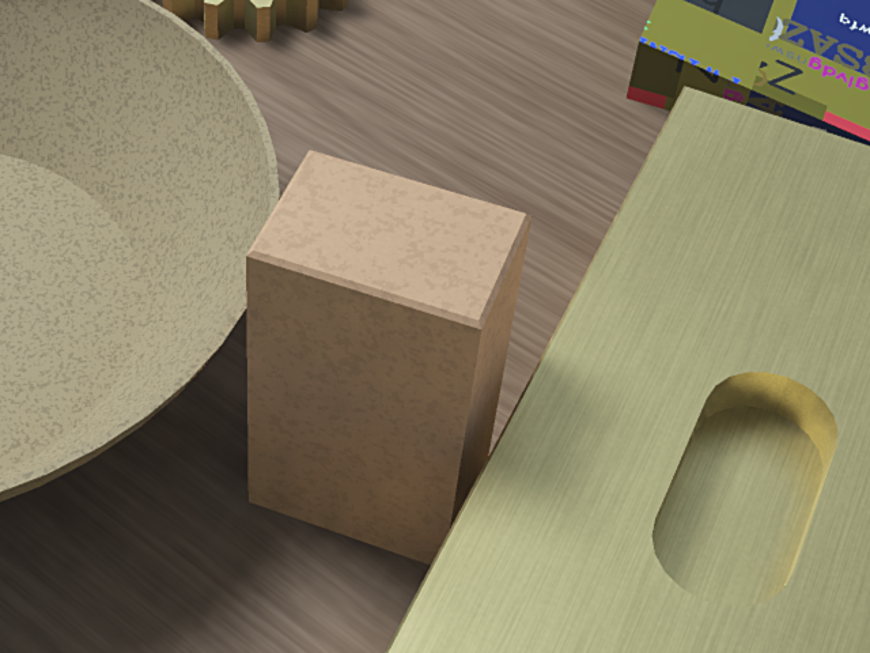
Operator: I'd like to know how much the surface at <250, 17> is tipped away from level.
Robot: about 90 deg
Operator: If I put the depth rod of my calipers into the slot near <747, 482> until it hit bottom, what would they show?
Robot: about 0.9 centimeters
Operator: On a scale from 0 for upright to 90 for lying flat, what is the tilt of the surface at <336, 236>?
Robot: about 90 deg
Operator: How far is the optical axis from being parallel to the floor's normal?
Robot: about 41 deg
